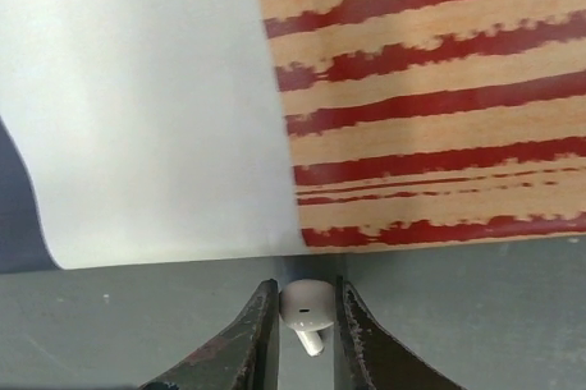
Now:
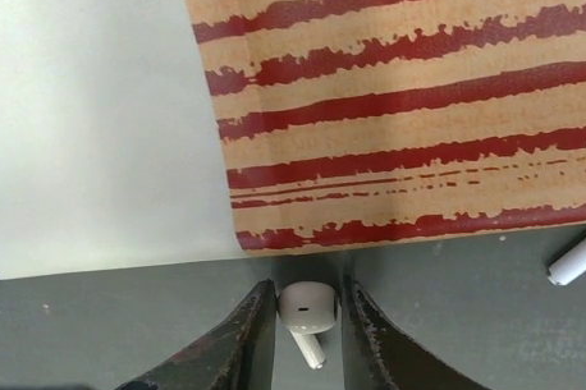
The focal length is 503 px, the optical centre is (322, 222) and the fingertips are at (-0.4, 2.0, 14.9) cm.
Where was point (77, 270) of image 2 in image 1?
[142, 262]
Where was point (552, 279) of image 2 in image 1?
out of view
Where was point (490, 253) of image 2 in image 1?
[561, 256]
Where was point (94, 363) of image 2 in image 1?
[150, 354]
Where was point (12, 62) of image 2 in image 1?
[81, 58]
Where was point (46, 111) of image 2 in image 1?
[113, 107]
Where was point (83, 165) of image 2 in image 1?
[149, 160]
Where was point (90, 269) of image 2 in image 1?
[155, 261]
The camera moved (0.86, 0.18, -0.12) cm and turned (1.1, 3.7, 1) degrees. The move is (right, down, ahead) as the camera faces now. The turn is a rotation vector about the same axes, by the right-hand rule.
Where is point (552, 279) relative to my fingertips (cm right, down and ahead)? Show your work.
Match in image 1: out of view, so can't triangulate
Estimated depth ≈ 13.3 cm
Right of the camera = (x - centre x) × depth / focal length = (552 - 322) × 13.3 / 503 = 6.1 cm
Down from the camera = (y - centre y) × depth / focal length = (279 - 222) × 13.3 / 503 = 1.5 cm
Offset = (right, down, depth) - fingertips = (6.1, 1.5, 13.3) - (-0.4, 2.0, 14.9) = (6.5, -0.5, -1.6) cm
If I closed now, would that point be between the fingertips? no
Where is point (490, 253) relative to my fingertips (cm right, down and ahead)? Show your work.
Match in image 1: (561, 256)
Lens distortion: small
Without the rotation = (561, 256) rotated by (-1.1, -3.7, -1) degrees = (523, 261)
Shift in x = 523 - 490 = 33 px
Pixels from centre = 523 - 322 = 201 px
Depth = (focal length × move right - pixels from centre × move ahead) / shift = (503 × 0.86 - 201 × (-0.12)) / 33 = (432.58 - (-24.12)) / 33 = 456.7 / 33 = 13.8 cm
Right of the camera = (x - centre x) × depth / focal length = (490 - 322) × 13.8 / 503 = 4.6 cm
Down from the camera = (y - centre y) × depth / focal length = (253 - 222) × 13.8 / 503 = 0.9 cm
Offset = (right, down, depth) - fingertips = (4.6, 0.9, 13.8) - (-0.4, 2.0, 14.9) = (5.0, -1.1, -1.1) cm
If I closed now, would that point be between the fingertips? maybe
